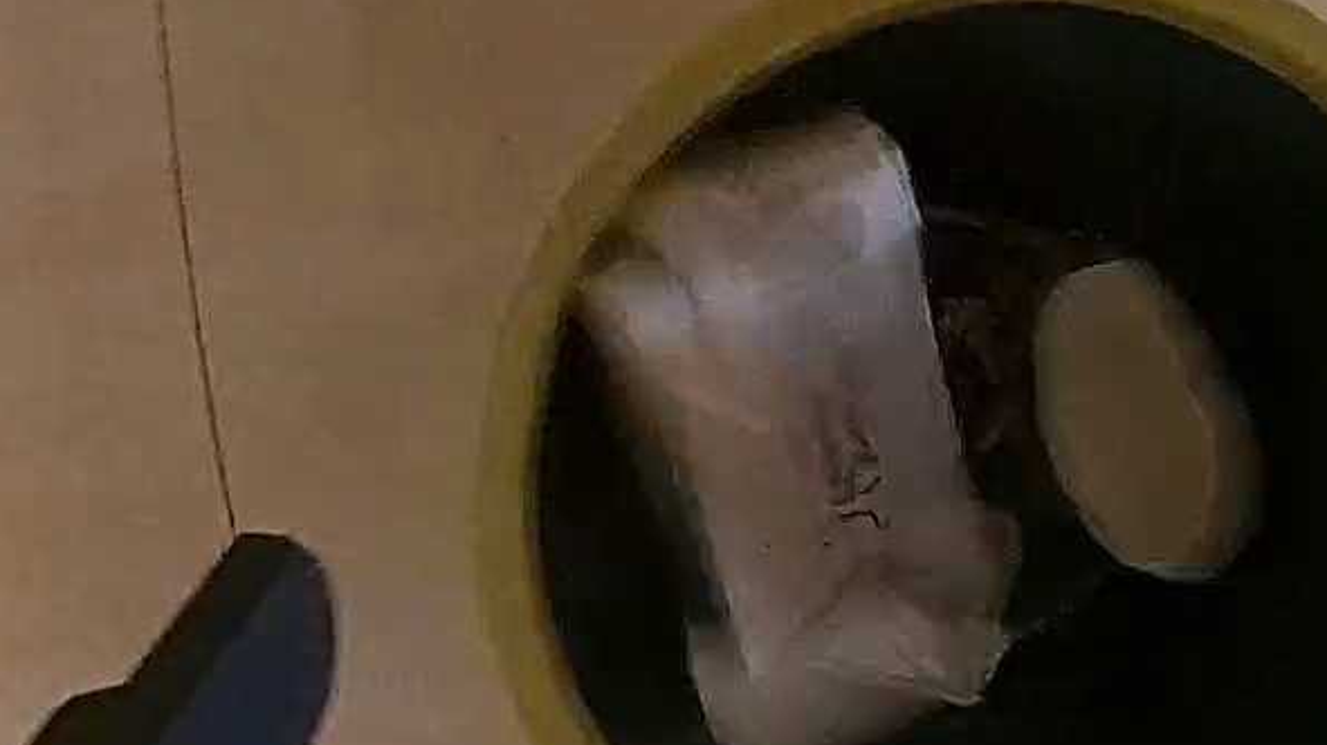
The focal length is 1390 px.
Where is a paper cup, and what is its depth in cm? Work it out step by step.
Location: (1148, 425)
Edges: (1051, 474), (1229, 378)
Size in pixels = sqrt((1229 - 1051)^2 + (474 - 378)^2) = 202 px
Physical size ≈ 6.1 cm
Distance = focal length * physical size / size in pixels = 1390 * 6.1 / 202 = 42.0 cm
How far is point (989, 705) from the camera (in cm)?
44.0
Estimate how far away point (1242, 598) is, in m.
0.397
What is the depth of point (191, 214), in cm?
50.6
